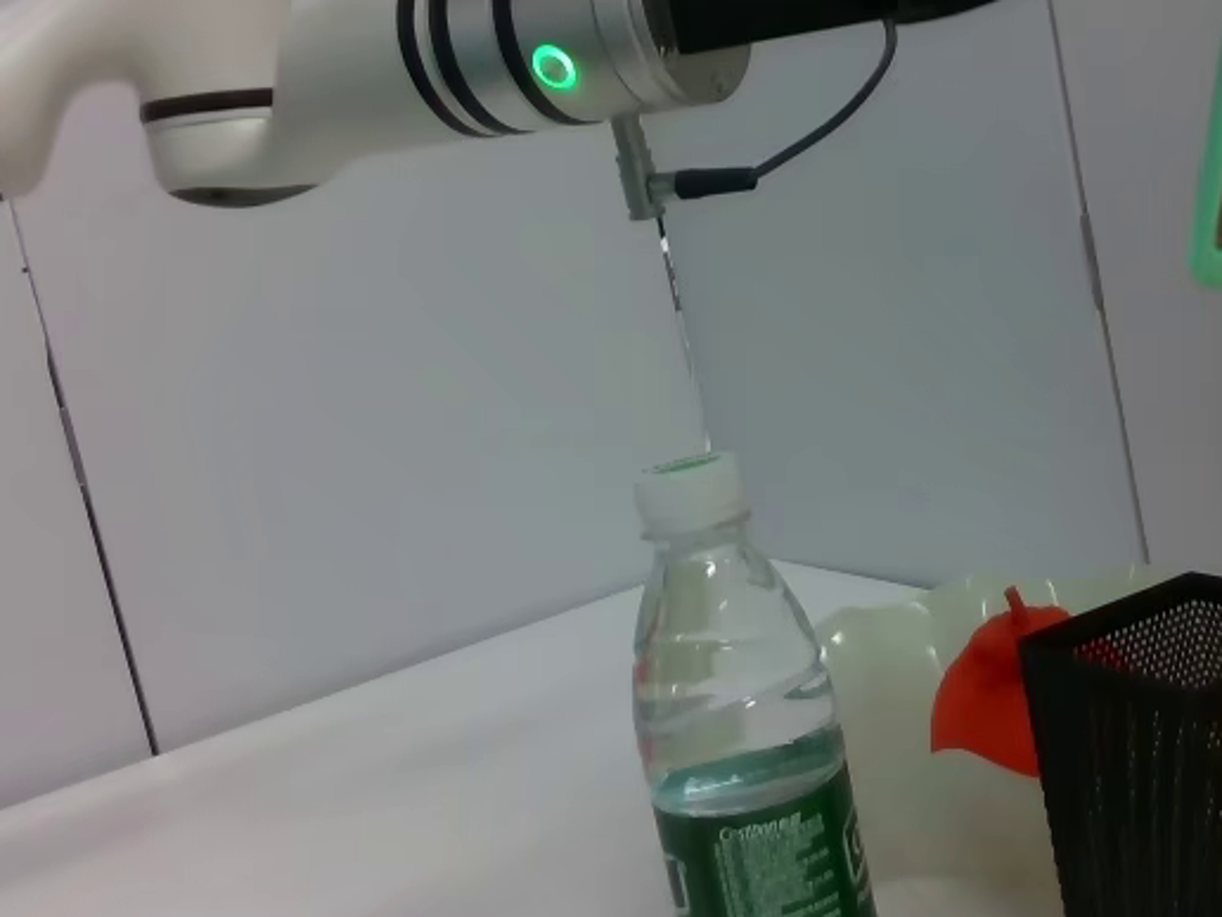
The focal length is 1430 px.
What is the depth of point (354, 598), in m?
0.924
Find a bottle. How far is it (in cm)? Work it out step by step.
Position in the image: (737, 730)
Edge pixels: (637, 725), (830, 688)
Apparent span = sqrt((830 - 637)^2 + (725 - 688)^2) = 197 px
Actual span ≈ 5.7 cm
Distance from the camera = focal length * actual span / apparent span = 1430 * 5.7 / 197 = 41.4 cm
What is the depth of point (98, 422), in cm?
85.2
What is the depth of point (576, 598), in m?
0.999
